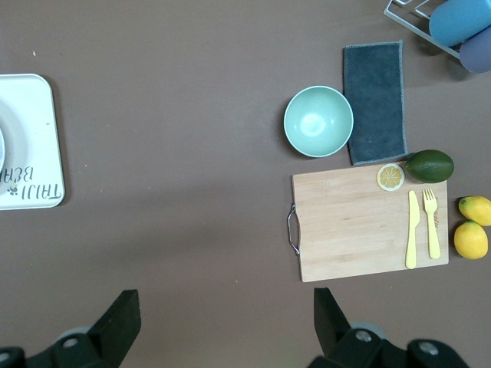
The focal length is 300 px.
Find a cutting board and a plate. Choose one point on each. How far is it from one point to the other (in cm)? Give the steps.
Cutting board: at (354, 222), depth ≈ 62.6 cm
Plate: at (31, 174), depth ≈ 59.4 cm
Offset in the image plane ≈ 66.9 cm
Depth offset = 62.6 − 59.4 = 3.2 cm
Distance = √(offset in the image plane² + depth offset²) = √(66.9² + 3.2²) = 67.0 cm
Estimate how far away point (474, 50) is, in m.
0.514
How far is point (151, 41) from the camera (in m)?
0.575
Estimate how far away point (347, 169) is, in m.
0.613
